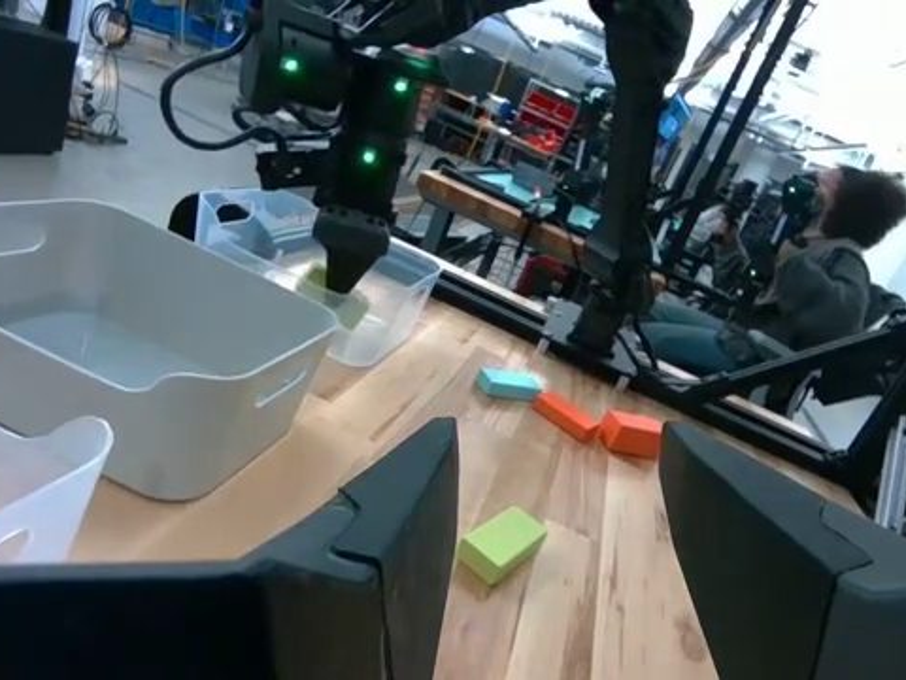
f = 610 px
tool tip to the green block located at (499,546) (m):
0.262
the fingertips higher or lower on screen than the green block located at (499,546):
higher
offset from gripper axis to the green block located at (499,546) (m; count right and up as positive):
-0.024, -0.173
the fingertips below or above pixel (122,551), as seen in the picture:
above
